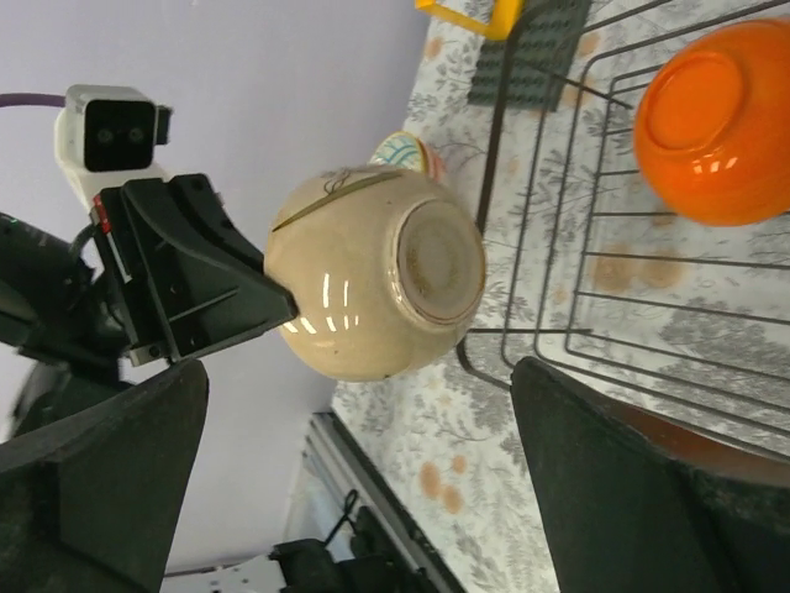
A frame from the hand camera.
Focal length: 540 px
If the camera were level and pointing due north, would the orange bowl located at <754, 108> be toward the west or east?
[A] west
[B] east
B
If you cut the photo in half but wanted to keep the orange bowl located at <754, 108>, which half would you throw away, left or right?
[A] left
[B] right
A
